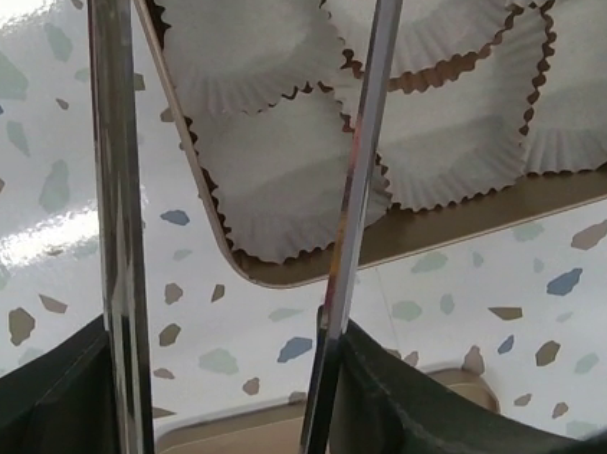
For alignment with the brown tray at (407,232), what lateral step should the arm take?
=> 6.3 cm to the right
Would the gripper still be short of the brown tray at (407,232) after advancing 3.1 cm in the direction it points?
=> yes
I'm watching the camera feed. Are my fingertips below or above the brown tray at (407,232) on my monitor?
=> below
